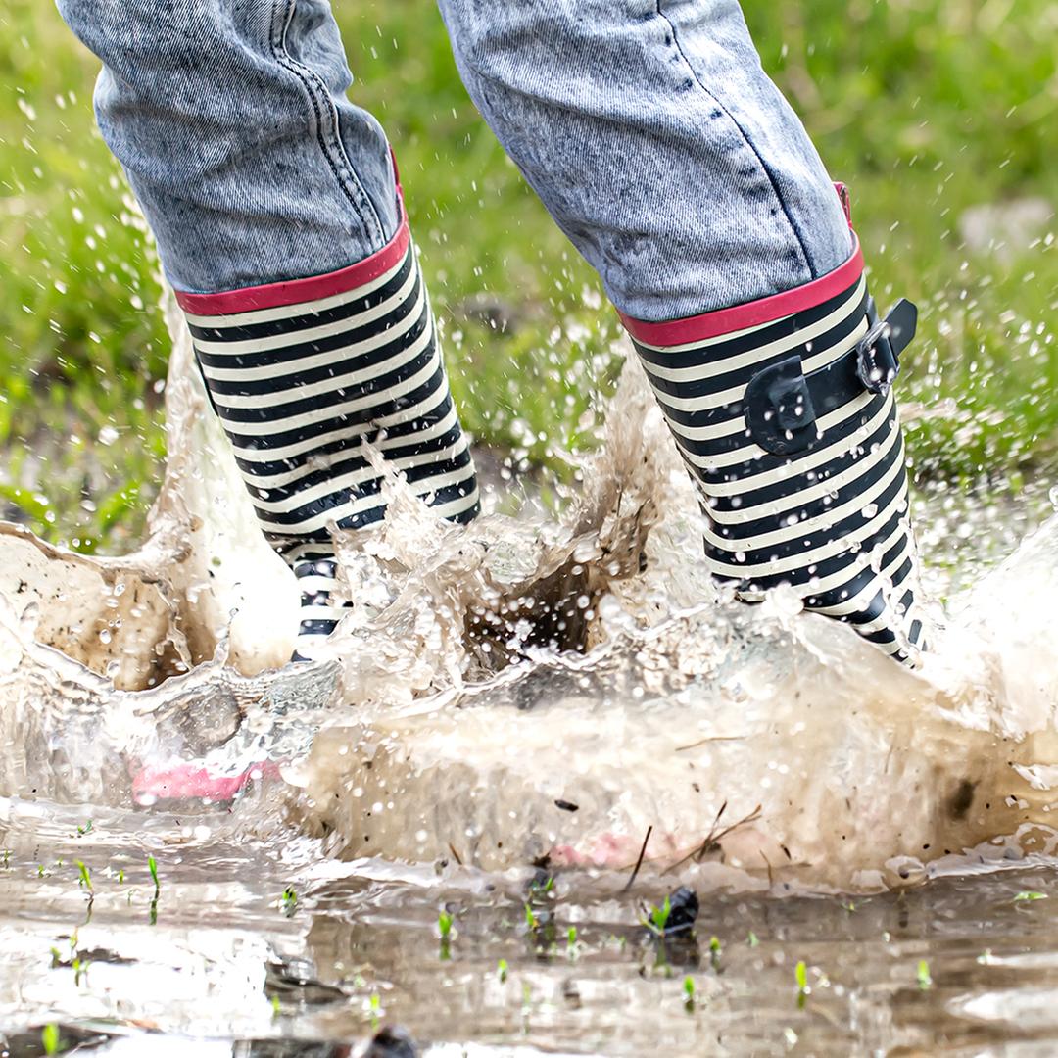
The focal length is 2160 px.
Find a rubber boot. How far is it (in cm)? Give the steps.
Pixel: (332, 408)
Edges: (332, 630), (399, 188)
Apparent size = sqrt((399 - 332)**2 + (630 - 188)**2) = 447 px
True size ~ 27.1 cm
Distance from the camera = focal length * true size / apparent size = 2160 * 27.1 / 447 = 131.0 cm
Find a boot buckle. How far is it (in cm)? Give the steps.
Pixel: (885, 346)
Edges: (868, 389), (904, 299)
Apparent size = sqrt((904 - 868)**2 + (389 - 299)**2) = 97 px
True size ~ 5.2 cm
Distance from the camera = focal length * true size / apparent size = 2160 * 5.2 / 97 = 115.8 cm
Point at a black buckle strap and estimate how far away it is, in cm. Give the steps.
Pixel: (825, 386)
Edges: (751, 433), (916, 320)
Apparent size = sqrt((916 - 751)**2 + (433 - 320)**2) = 200 px
True size ~ 10.5 cm
Distance from the camera = focal length * true size / apparent size = 2160 * 10.5 / 200 = 113.4 cm
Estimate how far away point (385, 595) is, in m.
1.267
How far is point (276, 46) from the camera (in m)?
1.213
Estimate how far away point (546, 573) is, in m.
1.331
